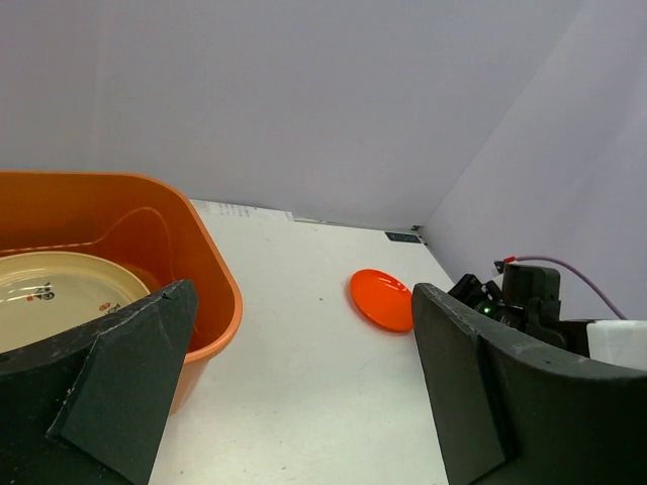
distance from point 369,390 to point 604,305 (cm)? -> 47.1 cm
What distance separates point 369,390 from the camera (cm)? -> 59.6 cm
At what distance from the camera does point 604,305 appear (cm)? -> 71.3 cm
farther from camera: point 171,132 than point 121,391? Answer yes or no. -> yes
